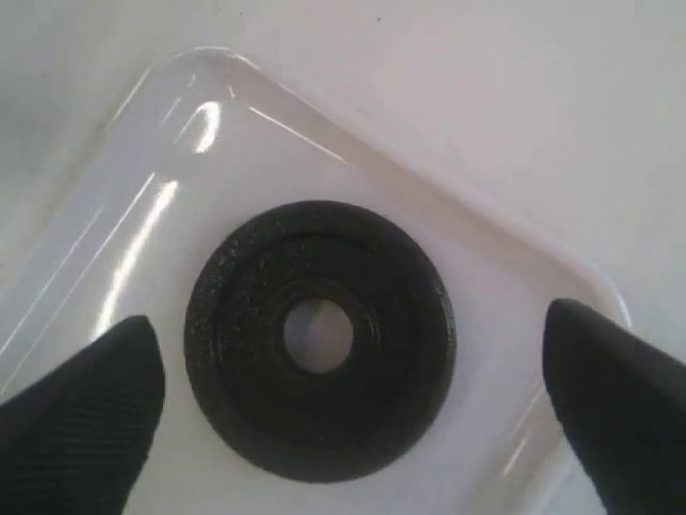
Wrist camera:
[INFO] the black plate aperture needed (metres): 0.092
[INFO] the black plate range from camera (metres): 0.175
